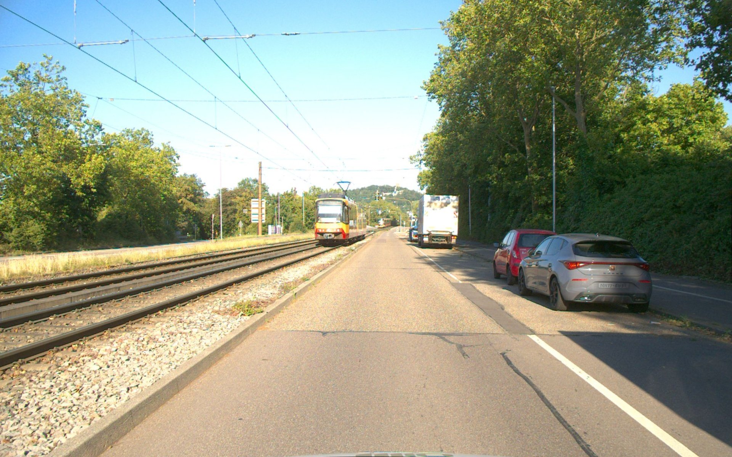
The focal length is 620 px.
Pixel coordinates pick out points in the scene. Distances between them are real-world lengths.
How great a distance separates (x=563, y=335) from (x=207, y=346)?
198 inches

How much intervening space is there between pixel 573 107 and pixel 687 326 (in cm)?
2640

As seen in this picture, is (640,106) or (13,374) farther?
(640,106)

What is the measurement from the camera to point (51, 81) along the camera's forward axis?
46716 mm

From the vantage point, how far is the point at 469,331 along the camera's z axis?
29.9 feet

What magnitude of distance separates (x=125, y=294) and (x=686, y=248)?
49.7 ft

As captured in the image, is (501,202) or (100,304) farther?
(501,202)

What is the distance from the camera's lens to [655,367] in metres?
6.92

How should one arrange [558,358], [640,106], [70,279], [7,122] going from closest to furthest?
[558,358]
[70,279]
[640,106]
[7,122]

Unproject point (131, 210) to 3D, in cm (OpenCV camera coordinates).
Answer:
(-2757, -161, 7046)

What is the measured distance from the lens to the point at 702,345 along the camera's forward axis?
27.6 feet

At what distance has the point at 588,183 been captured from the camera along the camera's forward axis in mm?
28151

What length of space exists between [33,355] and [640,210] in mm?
20375

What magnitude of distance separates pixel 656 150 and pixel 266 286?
2604cm

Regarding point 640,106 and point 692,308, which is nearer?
point 692,308

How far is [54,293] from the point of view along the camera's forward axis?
41.6 ft

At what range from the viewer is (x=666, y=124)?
31.6 m

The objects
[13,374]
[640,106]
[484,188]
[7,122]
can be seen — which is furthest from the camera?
[484,188]

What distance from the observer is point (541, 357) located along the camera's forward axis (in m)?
7.43

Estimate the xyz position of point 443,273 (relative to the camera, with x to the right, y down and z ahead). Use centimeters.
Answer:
(242, 157, 2072)

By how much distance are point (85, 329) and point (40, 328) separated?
1737 mm

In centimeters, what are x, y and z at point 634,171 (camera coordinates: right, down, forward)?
(1138, -220, 2672)

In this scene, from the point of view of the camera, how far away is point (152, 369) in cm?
598
